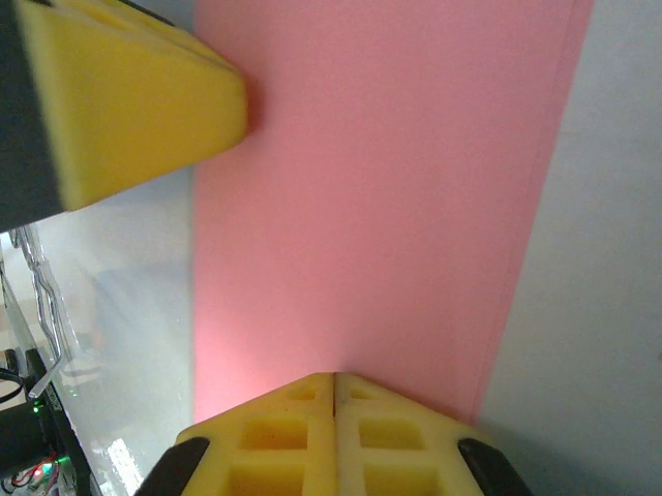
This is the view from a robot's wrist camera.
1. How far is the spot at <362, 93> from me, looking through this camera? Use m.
The depth is 0.079m.
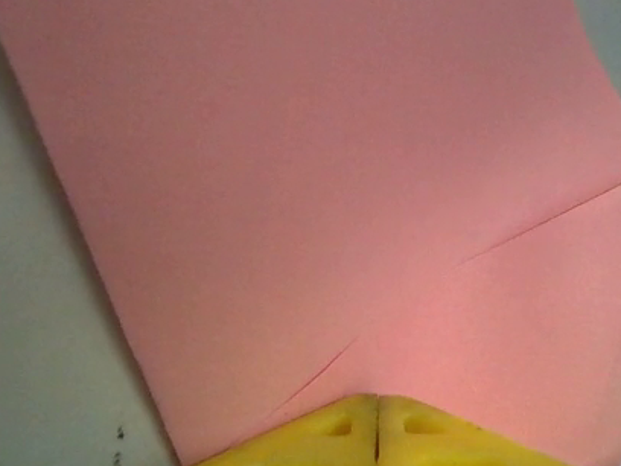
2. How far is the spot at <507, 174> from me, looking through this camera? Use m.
The depth is 0.107m.
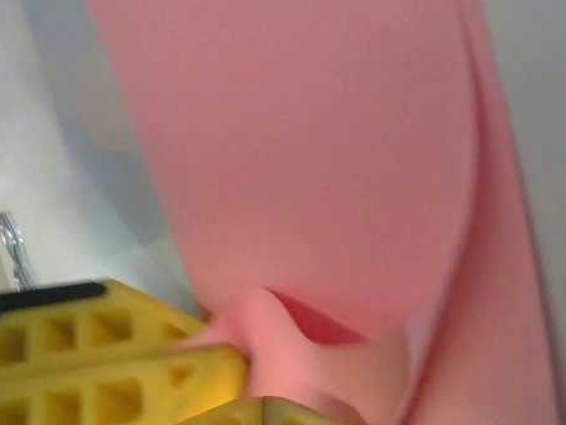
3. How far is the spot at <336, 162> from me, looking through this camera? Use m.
The depth is 0.079m.
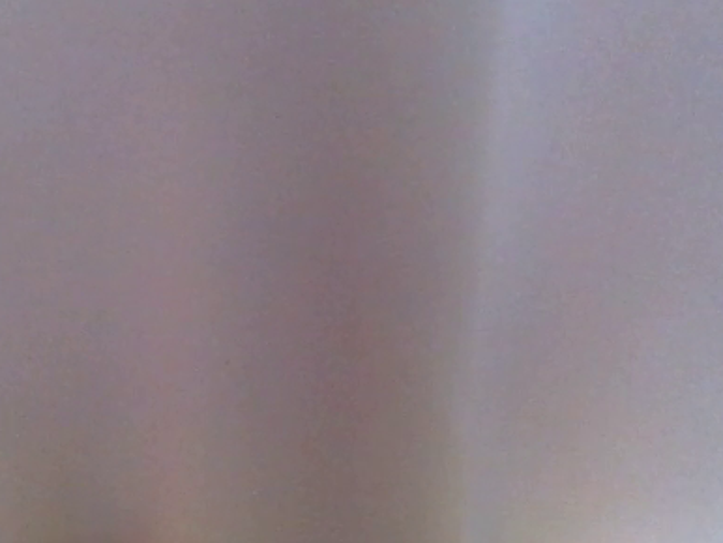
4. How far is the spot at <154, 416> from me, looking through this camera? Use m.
The depth is 0.086m.
